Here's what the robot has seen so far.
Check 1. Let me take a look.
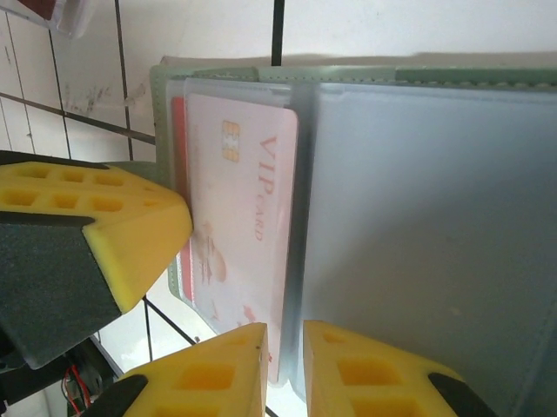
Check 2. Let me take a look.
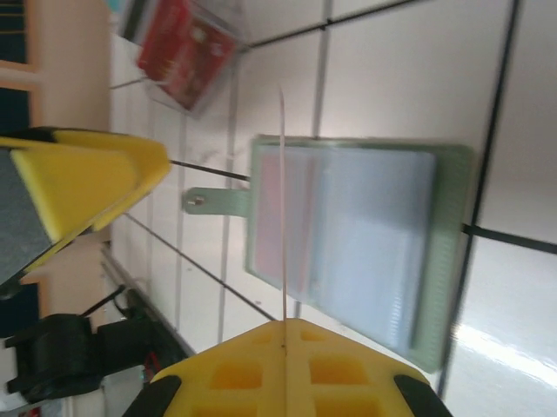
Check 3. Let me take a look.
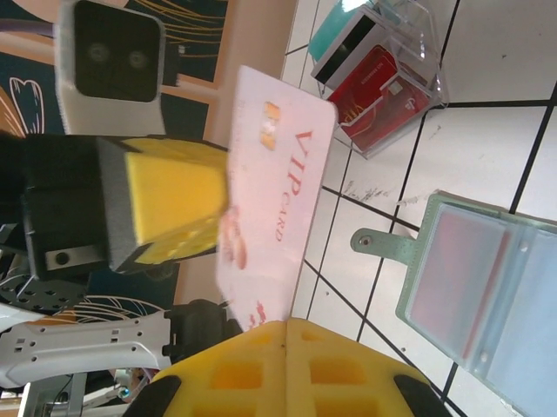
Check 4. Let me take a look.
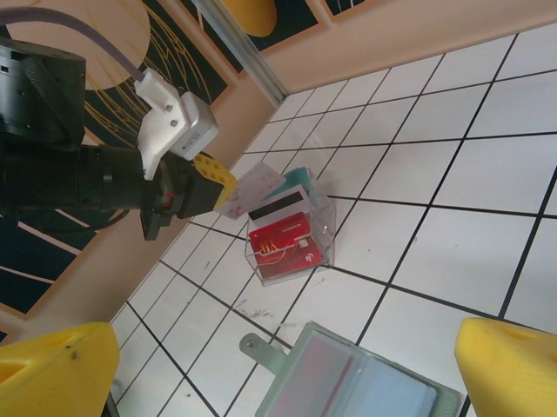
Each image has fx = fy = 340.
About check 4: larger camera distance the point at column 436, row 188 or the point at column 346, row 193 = point at column 346, row 193
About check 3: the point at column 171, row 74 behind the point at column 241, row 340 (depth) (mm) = 115
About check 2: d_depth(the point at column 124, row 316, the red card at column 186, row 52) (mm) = 246
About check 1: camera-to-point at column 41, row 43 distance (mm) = 231
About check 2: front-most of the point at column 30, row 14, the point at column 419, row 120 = point at column 419, row 120
